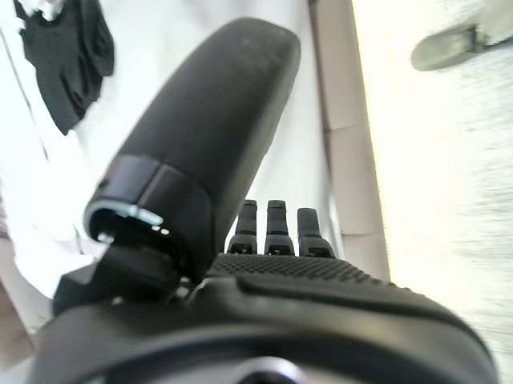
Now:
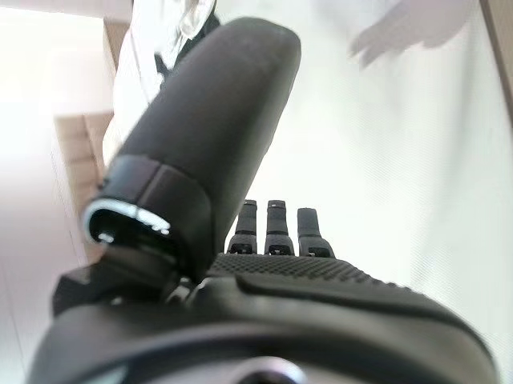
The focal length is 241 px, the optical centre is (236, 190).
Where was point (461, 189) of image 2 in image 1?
[283, 159]
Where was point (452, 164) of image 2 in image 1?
[278, 141]
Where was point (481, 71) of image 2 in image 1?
[302, 72]
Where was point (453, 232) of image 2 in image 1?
[277, 189]
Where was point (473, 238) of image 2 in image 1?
[289, 193]
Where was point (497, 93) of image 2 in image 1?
[311, 90]
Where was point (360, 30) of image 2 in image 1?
[219, 20]
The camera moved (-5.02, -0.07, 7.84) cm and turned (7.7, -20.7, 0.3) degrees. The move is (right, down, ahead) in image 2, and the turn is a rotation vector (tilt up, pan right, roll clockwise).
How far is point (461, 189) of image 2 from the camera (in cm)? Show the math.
Match in image 1: (283, 159)
Lens distortion: small
With the camera's turn undone = (283, 159) rotated by (-7.7, 20.7, -0.3) degrees = (384, 189)
Disparity in x = 384 − 461 = -77 px
Pixels from centre = 384 − 236 = 148 px
Depth = (focal length × move right − pixels from centre × move ahead) / disparity = (241 × (-5.02) − 148 × 7.84) / (-77) = (-1209.82 − 1160.32) / (-77) = -2370.14 / (-77) = 30.8 cm
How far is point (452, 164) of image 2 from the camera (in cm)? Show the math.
Match in image 1: (278, 141)
Lens distortion: small
With the camera's turn undone = (278, 141) rotated by (-7.7, 20.7, -0.3) degrees = (376, 169)
Disparity in x = 376 − 452 = -76 px
Pixels from centre = 376 − 236 = 140 px
Depth = (focal length × move right − pixels from centre × move ahead) / disparity = (241 × (-5.02) − 140 × 7.84) / (-76) = (-1209.82 − 1097.6) / (-76) = -2307.42 / (-76) = 30.4 cm
